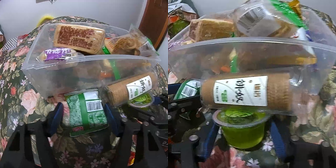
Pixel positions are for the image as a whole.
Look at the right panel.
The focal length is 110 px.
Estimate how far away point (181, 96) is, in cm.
14.4
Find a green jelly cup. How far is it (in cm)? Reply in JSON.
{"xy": [243, 132], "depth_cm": 8.8}
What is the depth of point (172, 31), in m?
1.147
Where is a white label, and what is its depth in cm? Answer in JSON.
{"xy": [246, 91], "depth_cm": 9.2}
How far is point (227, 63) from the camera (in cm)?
12.2
